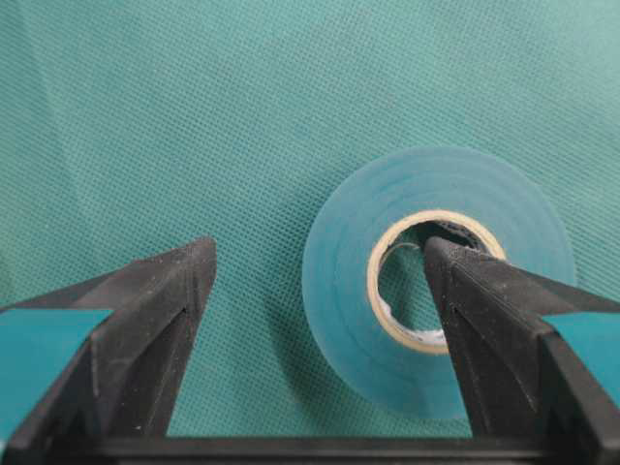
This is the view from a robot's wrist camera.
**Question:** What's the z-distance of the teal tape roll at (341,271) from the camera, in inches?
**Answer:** I'd say 6.4 in.

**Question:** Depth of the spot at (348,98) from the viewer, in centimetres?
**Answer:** Roughly 18.3 cm from the viewpoint.

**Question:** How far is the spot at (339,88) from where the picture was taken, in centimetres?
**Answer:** It's about 18.3 cm away.

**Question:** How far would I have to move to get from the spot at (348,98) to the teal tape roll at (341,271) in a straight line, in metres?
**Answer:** approx 0.053 m

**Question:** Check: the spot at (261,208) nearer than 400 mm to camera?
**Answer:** yes

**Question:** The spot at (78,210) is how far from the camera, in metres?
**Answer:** About 0.183 m from the camera.

